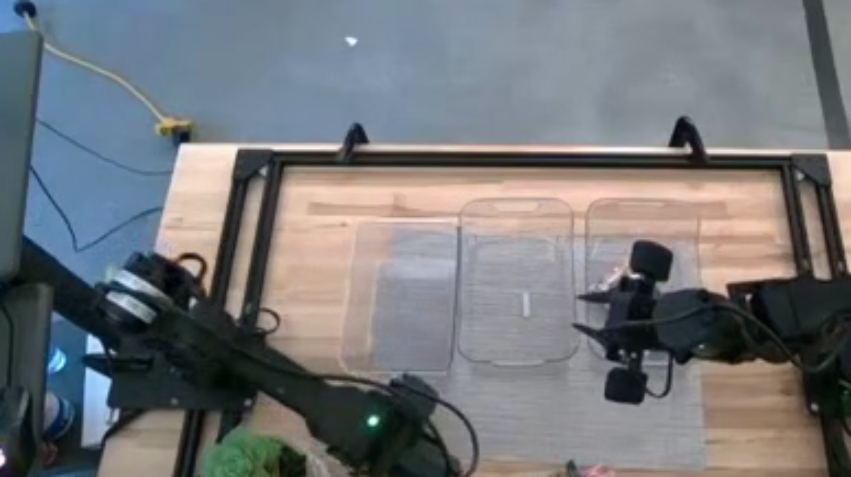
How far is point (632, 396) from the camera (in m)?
0.801
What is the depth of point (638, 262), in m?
0.807
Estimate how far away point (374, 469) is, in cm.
74.4
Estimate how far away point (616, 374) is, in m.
0.792
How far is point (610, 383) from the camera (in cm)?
79.4
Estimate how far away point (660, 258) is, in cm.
82.0
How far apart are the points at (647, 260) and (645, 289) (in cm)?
3.8
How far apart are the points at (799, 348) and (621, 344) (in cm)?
18.0
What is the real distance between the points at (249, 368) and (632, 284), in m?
0.424
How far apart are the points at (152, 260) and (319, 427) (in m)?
0.232
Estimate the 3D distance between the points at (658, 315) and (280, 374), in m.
0.398
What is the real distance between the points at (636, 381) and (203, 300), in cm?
46.8
